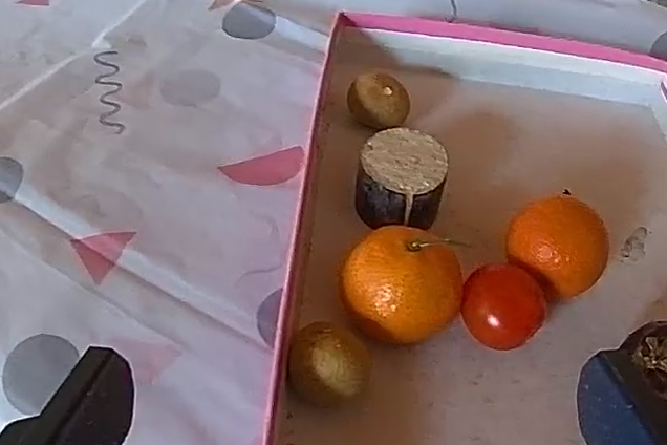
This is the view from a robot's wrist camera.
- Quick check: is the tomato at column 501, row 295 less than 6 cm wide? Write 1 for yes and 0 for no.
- 1
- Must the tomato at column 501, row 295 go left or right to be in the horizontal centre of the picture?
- left
